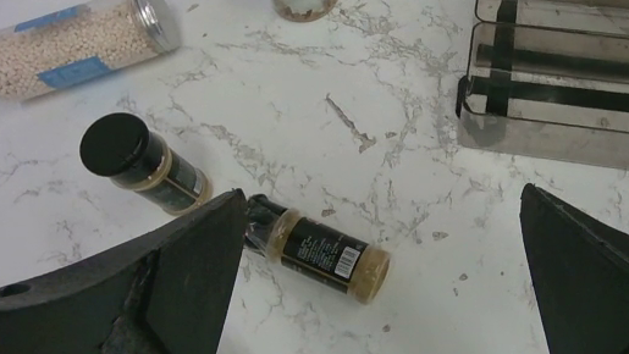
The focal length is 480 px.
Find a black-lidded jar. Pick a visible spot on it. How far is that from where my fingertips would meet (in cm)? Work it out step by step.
Where the fingertips would meet: pixel (381, 200), depth ≈ 14.9 cm
Black-lidded jar: pixel (120, 150), depth ≈ 28.1 cm
Forward = object depth − fingertip depth = 28.1 − 14.9 = 13.2 cm
Right of the fingertips ≈ -15.6 cm
Down from the fingertips ≈ -1.3 cm
Distance = √(forward² + right² + down²) = √(13.2² + (-15.6)² + (-1.3)²) = 20.5 cm
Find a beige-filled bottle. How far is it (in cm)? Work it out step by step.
Pixel: (319, 252)
Edges: (301, 272), (323, 224)
Size in the image = √((323 − 301)² + (272 − 224)²) = 53 px
Physical size ≈ 3.4 cm
Distance = focal length × physical size / size in the image = 480 × 3.4 / 53 = 30.8 cm
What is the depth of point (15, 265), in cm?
36.1
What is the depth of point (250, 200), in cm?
33.5
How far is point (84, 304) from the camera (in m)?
0.071
